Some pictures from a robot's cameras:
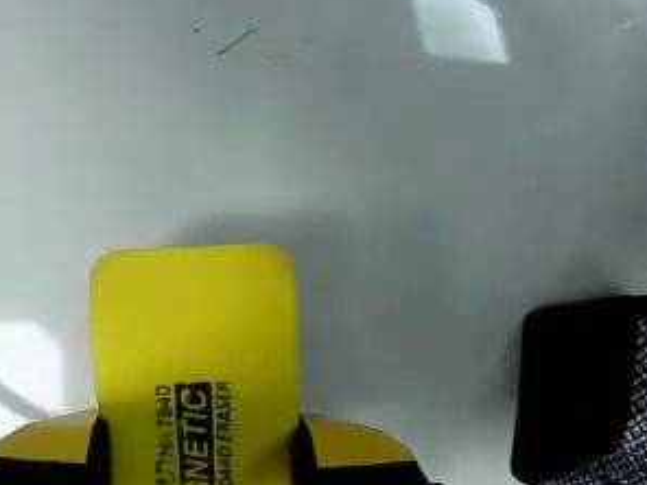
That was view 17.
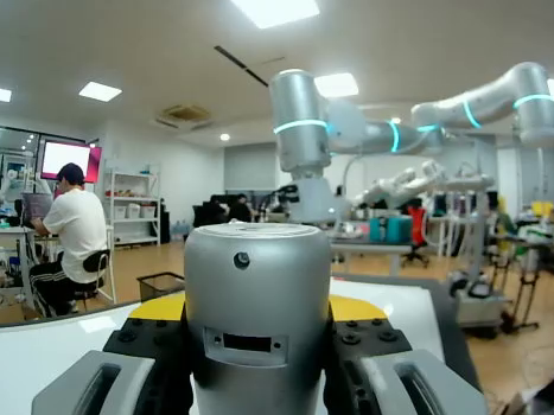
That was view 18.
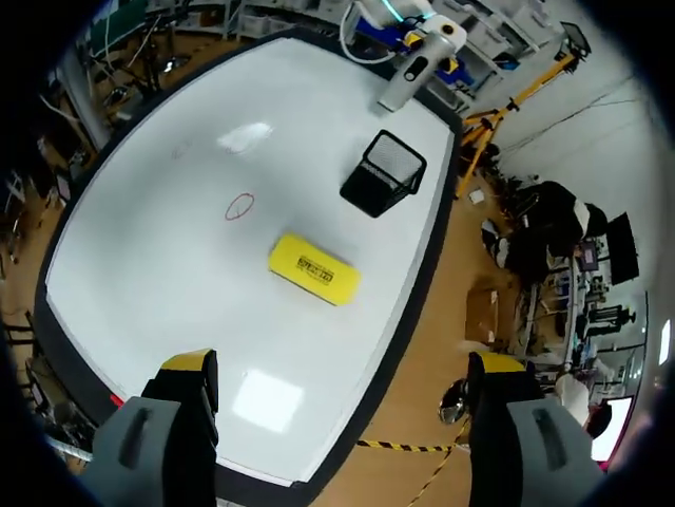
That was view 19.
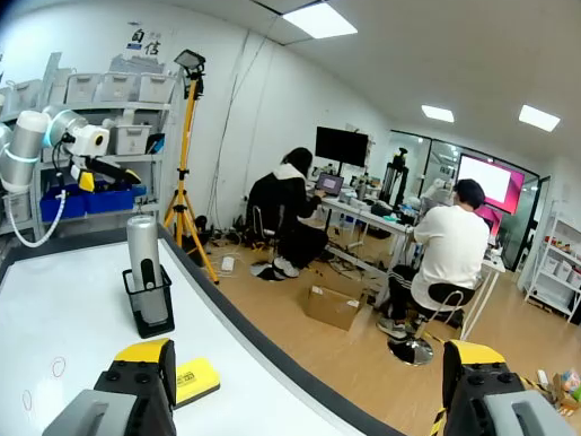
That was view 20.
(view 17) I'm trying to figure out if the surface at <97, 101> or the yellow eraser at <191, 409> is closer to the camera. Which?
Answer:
The yellow eraser at <191, 409>
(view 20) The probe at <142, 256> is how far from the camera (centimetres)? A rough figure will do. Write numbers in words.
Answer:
Thirty-one centimetres
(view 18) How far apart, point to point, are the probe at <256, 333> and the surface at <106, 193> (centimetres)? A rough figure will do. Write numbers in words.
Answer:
Five hundred fifteen centimetres
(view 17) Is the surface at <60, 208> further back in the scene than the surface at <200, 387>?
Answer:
Yep
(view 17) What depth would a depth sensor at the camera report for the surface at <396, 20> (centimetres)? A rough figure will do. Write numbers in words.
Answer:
Seventeen centimetres
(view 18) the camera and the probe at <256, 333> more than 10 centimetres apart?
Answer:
Nope
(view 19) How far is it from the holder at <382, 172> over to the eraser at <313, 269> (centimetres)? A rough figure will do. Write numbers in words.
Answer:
Fourteen centimetres
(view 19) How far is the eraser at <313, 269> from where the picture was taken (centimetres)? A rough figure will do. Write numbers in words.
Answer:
Twenty-six centimetres
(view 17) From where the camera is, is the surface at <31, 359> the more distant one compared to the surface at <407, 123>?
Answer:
Nope
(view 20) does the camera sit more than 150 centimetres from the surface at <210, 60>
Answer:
Yep
